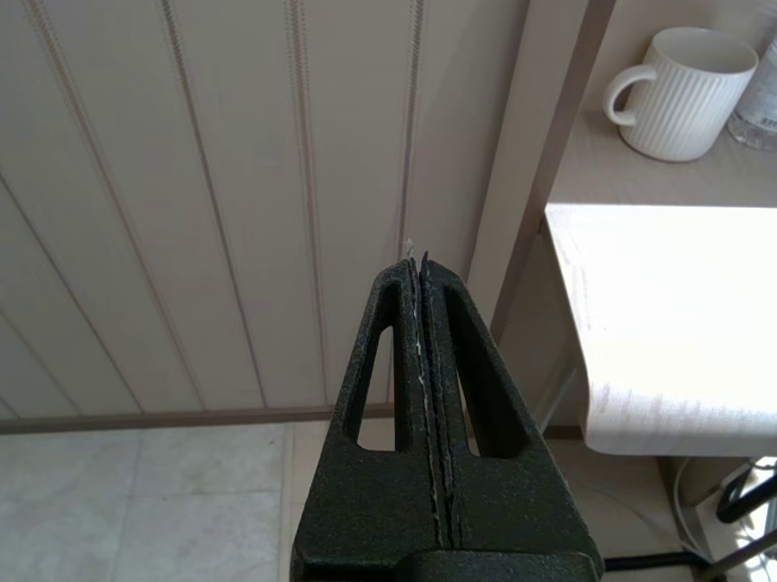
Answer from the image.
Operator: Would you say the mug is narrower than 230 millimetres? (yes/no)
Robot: Yes
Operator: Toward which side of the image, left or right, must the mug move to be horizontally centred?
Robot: left
